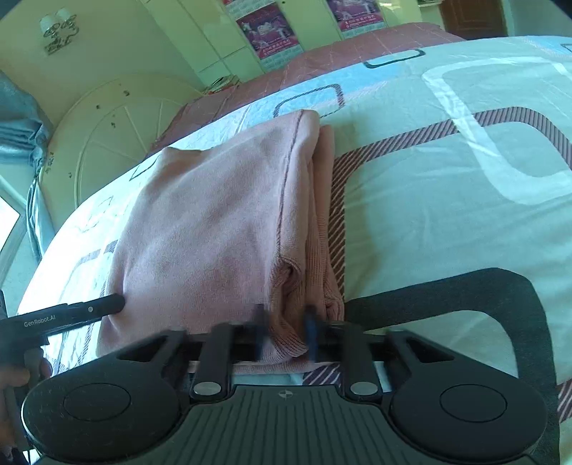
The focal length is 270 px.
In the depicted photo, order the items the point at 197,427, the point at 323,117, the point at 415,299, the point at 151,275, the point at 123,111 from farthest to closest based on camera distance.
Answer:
the point at 123,111 > the point at 323,117 > the point at 151,275 > the point at 415,299 > the point at 197,427

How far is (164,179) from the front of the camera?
262 millimetres

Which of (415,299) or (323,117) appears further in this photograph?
(323,117)

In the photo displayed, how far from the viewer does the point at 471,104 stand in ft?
0.638

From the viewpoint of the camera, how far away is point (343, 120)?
0.276 m

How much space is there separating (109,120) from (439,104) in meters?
1.692

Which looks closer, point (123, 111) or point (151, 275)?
point (151, 275)

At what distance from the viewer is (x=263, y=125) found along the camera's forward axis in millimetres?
245

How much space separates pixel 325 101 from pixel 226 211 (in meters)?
0.233

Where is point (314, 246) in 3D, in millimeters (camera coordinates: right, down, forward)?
(16, -1, 155)

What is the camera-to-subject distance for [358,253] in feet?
0.578

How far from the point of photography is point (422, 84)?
0.812ft

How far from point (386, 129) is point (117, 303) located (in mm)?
294

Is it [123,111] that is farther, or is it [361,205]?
[123,111]

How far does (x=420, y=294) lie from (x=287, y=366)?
85 millimetres

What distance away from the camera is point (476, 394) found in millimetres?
45

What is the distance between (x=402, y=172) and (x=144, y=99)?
194.9 cm

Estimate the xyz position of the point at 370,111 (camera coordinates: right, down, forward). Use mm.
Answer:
(95, -154, 262)

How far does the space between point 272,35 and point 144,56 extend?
1067 millimetres

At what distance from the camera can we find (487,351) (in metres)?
0.101

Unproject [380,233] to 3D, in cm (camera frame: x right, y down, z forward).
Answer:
(6.4, -1.0, 17.5)

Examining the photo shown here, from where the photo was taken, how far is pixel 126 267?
0.220m

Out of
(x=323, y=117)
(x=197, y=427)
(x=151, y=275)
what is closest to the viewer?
(x=197, y=427)
